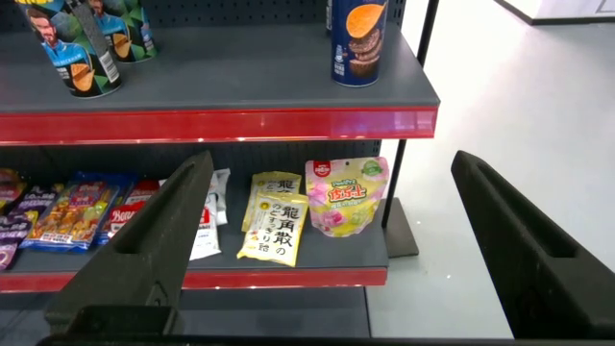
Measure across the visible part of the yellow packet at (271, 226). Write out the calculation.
True size ≈ 12.0 cm
Endpoints: (252, 222), (301, 233)
Size in pixels = √((301 - 252)² + (233 - 222)²) = 50 px
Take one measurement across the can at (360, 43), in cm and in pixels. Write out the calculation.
True size ≈ 6.4 cm
Endpoints: (332, 43), (382, 43)
Size in pixels = 382 - 332 = 50 px
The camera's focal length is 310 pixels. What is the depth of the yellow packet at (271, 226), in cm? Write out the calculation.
Depth = focal length · true size / size in pixels = 310 · 12.0 / 50 = 74.4 cm
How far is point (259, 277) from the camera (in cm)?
70.0
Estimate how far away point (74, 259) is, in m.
0.701
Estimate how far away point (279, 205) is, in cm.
80.0
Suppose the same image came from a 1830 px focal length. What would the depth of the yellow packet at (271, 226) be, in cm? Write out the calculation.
Depth = focal length · true size / size in pixels = 1830 · 12.0 / 50 = 439.2 cm
